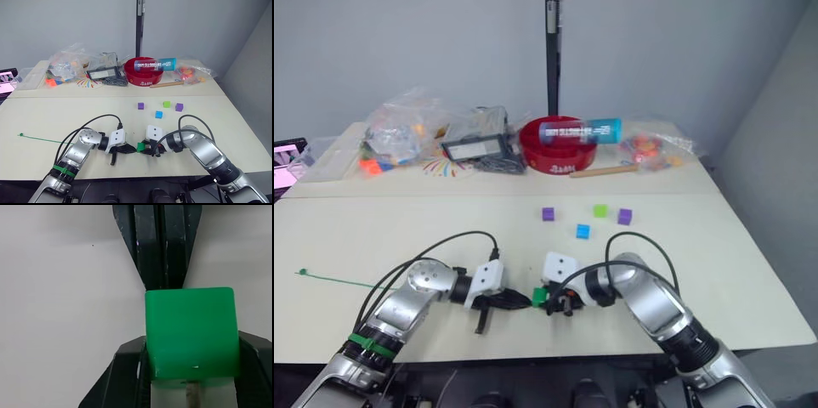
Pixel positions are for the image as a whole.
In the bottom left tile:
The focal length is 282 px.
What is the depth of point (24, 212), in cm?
13.2
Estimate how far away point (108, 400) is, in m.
0.06
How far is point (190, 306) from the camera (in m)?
0.08
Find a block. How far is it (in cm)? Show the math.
Position in the image: (191, 336)
Edge pixels: (190, 288), (195, 380)
Size in pixels = sqrt((195 - 190)**2 + (380 - 288)**2) = 92 px
Actual size ~ 2.7 cm
Depth = focal length * actual size / size in pixels = 282 * 2.7 / 92 = 8.3 cm
